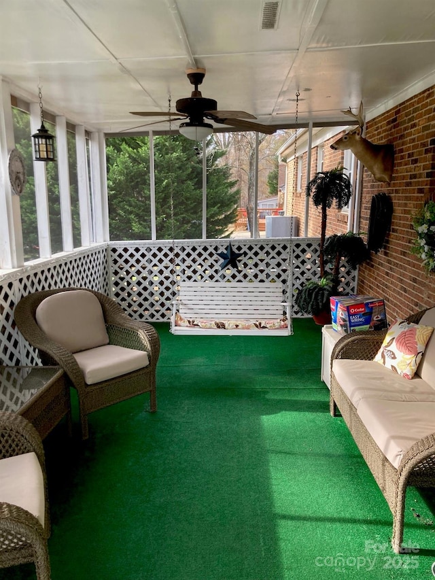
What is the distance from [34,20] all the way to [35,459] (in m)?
2.28

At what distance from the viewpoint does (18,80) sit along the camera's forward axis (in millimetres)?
3555

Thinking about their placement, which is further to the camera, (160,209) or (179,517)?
(160,209)

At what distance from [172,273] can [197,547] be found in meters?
4.19

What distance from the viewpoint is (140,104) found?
4.64 m

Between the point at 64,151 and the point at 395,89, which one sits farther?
the point at 64,151

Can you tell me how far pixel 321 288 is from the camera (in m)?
5.40

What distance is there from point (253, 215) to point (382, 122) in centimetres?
204

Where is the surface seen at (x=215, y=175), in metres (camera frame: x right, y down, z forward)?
(-0.02, -1.65, 6.27)

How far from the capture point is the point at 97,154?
19.5 ft

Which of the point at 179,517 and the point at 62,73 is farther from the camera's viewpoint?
the point at 62,73

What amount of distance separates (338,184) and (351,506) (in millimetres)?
3827

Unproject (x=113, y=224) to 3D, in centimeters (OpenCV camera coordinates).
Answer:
(-151, -95, 630)

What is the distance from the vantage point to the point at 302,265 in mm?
5996

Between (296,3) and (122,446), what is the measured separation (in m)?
2.81

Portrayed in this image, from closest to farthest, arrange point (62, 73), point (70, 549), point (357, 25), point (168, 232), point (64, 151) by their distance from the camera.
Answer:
1. point (70, 549)
2. point (357, 25)
3. point (62, 73)
4. point (64, 151)
5. point (168, 232)

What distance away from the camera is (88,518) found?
226 cm

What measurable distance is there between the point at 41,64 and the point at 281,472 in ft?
10.6

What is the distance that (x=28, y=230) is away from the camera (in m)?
4.25

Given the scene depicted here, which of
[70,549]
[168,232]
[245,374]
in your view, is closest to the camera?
[70,549]

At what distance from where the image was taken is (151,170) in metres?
5.88

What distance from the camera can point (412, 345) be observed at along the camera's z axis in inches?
114

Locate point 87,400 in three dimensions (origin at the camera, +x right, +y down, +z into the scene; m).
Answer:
(-0.89, 0.76, 2.98)
